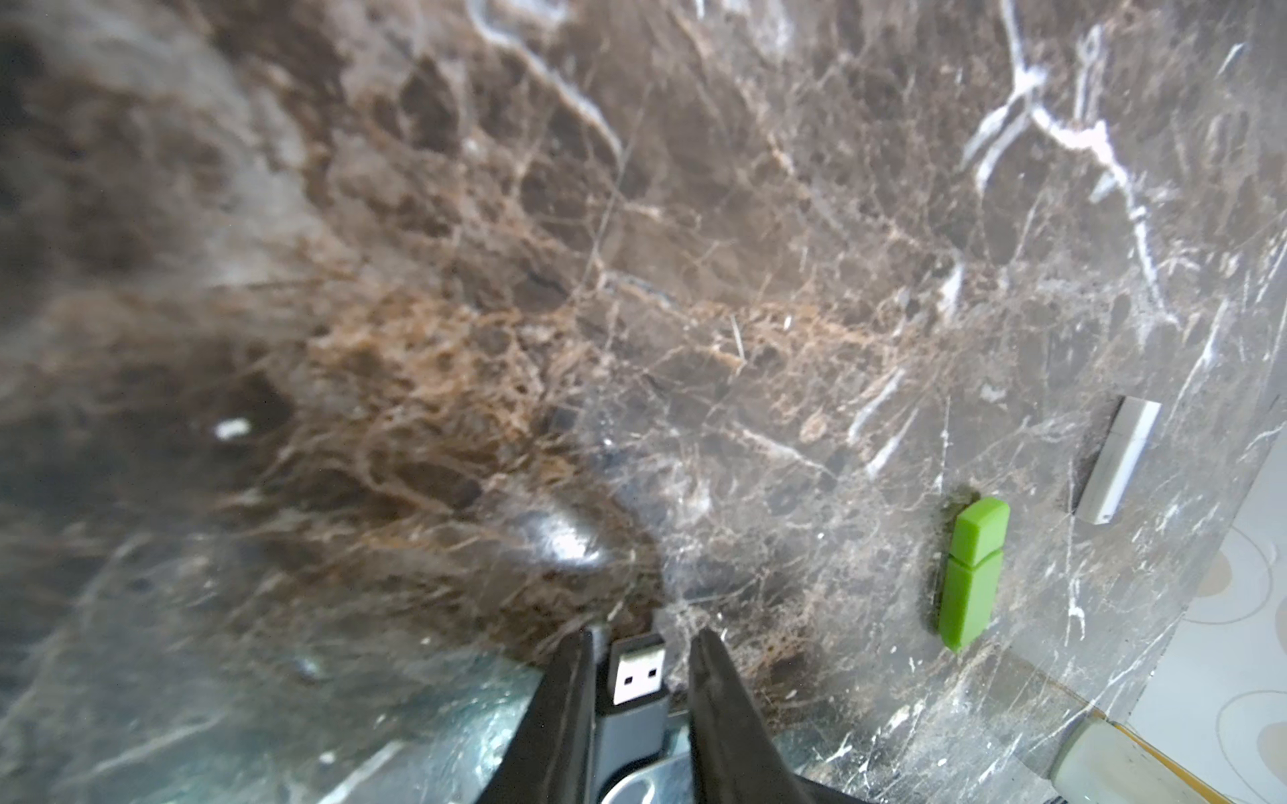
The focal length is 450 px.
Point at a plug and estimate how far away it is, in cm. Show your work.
Pixel: (637, 657)
Edge pixels: (630, 638), (642, 697)
Apparent size = sqrt((642 - 630)**2 + (697 - 638)**2) = 60 px
Real size ~ 1.4 cm
Distance from the camera = focal length * real size / apparent size = 450 * 1.4 / 60 = 10.5 cm
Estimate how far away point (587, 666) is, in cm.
8.6
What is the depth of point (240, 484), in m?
0.06
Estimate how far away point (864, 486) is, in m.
0.13
